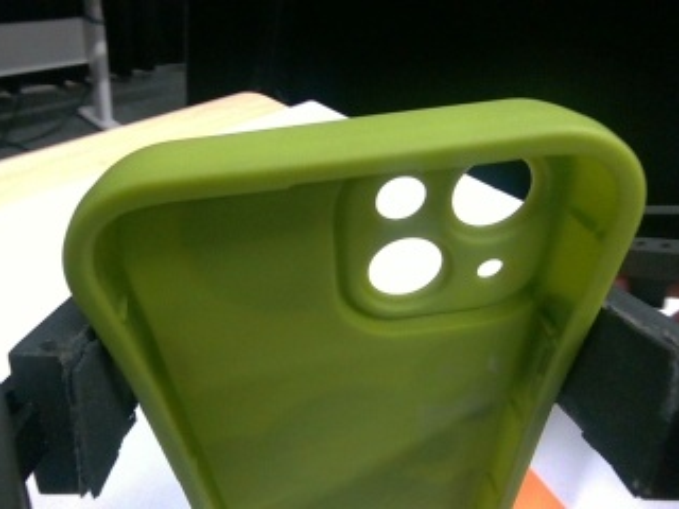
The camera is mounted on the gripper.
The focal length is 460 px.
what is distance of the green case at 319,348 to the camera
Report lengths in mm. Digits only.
79
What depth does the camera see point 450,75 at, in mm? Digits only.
1132
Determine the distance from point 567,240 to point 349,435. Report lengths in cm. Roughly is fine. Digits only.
6
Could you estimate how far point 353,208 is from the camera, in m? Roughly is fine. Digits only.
0.07
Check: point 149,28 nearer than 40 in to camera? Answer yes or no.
No
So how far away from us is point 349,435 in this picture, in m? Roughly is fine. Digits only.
0.09
